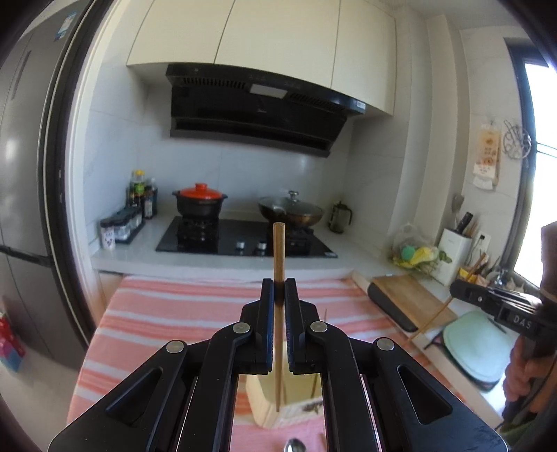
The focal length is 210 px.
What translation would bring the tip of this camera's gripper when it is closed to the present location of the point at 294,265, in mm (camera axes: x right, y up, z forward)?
(67, -99, 673)

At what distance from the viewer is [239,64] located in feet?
2.117

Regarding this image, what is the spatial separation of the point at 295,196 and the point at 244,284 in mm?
498

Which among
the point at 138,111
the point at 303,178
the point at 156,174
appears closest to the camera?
the point at 138,111

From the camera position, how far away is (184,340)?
1.416ft

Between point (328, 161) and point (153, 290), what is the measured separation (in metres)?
1.180

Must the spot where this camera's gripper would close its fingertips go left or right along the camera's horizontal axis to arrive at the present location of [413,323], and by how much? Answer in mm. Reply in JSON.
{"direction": "right", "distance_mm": 412}

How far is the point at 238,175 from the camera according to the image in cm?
117.4

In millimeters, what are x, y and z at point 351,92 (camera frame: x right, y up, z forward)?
(343, 628, 793)

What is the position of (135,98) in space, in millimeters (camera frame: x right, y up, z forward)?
(-678, 634, 724)

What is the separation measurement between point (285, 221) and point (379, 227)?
49.6 cm

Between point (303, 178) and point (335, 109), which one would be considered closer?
point (335, 109)

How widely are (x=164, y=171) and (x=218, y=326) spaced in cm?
91.8

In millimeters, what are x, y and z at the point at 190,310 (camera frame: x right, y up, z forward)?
(-239, -225, 537)

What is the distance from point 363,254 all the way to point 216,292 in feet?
2.397

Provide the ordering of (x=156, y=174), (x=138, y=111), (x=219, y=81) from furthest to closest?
(x=156, y=174), (x=138, y=111), (x=219, y=81)

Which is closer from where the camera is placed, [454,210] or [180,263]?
[180,263]

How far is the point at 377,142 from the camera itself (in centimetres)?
102.0

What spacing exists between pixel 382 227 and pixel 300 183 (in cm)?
55.8

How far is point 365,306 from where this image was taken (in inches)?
26.79

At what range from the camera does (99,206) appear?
23.87 inches

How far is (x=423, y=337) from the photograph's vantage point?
45.8 centimetres

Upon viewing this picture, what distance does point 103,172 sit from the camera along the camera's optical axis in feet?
1.984

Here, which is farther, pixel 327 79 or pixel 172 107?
pixel 172 107

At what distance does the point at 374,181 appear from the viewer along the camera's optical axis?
106.2 cm

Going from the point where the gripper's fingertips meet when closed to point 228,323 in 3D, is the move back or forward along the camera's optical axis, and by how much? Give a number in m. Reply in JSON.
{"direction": "forward", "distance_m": 0.394}

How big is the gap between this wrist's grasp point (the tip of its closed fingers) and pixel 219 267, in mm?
607
